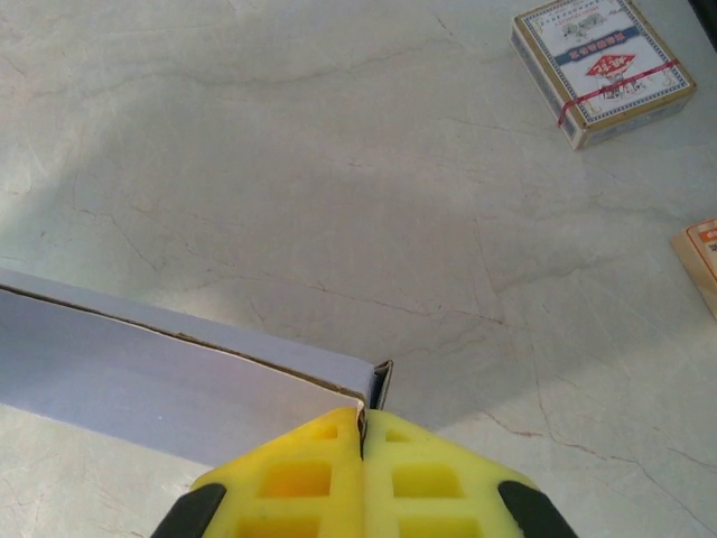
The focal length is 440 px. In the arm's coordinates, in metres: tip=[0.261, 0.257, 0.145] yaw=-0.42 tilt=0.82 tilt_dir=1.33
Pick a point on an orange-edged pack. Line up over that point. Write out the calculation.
Orange-edged pack: at (700, 258)
Going straight down, the gripper lands at: (412, 432)
Gap right in the picture ≈ 0.137 m
Gap up in the picture ≈ 0.074 m
Picture right, in the arm's axes = (cos(yaw), sin(yaw)) = (cos(-0.42), sin(-0.42)) = (0.913, -0.408)
Picture up, in the arm's axes = (-sin(yaw), cos(yaw)) = (0.408, 0.913)
Move = gap right * picture right + gap up * picture up = 0.137 * (0.913, -0.408) + 0.074 * (0.408, 0.913) = (0.155, 0.012) m
Target = tip + move = (0.261, 0.257) + (0.155, 0.012) = (0.416, 0.269) m
Length of the move = sqrt(0.155^2 + 0.012^2) = 0.155 m
Lined up to begin with (within 0.02 m)? 0.155 >= 0.02, so no
